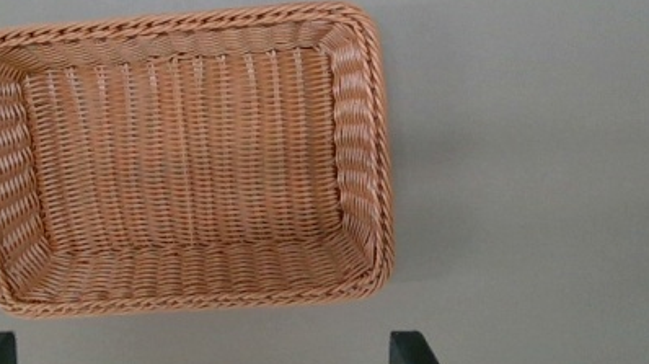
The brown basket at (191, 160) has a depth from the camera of 56.6 cm.
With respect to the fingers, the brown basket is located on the left.
